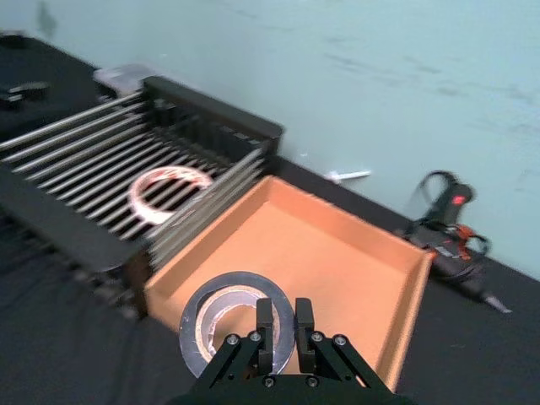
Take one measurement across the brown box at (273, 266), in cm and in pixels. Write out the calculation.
Real size ~ 21.3 cm
Edges: (189, 244), (418, 306)
Size in the image = sqrt((418 - 189)**2 + (306 - 244)**2) = 237 px
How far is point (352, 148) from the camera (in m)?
0.455
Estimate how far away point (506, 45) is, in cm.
31.3
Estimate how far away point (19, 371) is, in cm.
24.3
